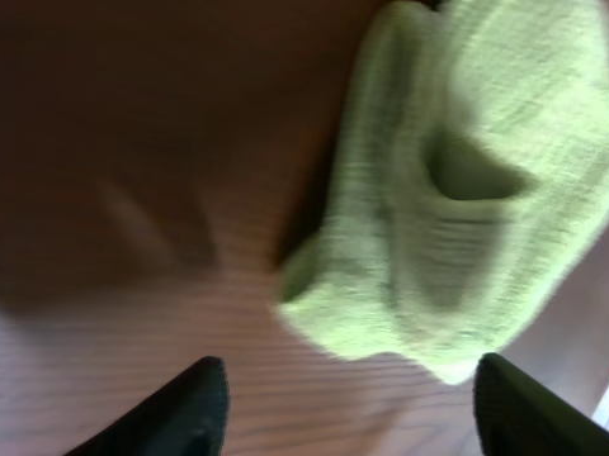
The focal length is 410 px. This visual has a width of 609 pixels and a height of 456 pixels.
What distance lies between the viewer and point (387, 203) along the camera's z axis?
113 mm

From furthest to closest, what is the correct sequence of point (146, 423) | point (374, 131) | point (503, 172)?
point (374, 131) > point (503, 172) > point (146, 423)

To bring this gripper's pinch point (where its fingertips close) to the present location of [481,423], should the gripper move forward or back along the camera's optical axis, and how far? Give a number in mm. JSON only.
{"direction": "back", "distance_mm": 21}

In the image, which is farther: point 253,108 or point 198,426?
point 253,108

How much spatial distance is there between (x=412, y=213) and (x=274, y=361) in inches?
3.10

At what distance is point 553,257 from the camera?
0.155 m

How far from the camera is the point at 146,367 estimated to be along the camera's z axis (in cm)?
11.9

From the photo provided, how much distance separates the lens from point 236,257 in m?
0.123

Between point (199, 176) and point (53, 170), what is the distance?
3.1 cm

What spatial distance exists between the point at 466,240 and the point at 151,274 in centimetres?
8.0

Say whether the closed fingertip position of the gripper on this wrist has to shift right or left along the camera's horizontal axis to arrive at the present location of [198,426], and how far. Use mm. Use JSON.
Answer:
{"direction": "left", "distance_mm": 29}

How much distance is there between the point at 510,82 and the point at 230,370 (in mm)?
127

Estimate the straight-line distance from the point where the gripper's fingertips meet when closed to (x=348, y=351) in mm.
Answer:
35

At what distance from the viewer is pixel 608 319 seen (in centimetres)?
47.0

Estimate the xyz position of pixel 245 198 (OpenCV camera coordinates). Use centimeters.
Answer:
(-1.6, -0.8, 11.7)

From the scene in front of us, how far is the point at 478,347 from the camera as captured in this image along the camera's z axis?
14.9 cm

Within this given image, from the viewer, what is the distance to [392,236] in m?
0.113

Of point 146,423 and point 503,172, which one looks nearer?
point 146,423

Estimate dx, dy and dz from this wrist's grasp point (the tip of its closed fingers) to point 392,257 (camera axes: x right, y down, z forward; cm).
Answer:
(1.7, -2.6, 2.1)

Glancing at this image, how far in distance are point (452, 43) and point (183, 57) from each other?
0.067m

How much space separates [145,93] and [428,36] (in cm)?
7.4

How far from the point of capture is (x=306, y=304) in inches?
4.57

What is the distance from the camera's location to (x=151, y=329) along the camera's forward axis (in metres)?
0.116

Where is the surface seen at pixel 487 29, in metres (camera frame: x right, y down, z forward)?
(0.050, -0.055, 0.108)

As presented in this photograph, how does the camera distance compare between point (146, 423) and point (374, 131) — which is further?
point (374, 131)

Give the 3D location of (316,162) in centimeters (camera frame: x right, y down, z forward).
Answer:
(0.4, -2.0, 12.7)

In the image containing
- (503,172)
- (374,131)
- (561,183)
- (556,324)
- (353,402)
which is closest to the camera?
(503,172)
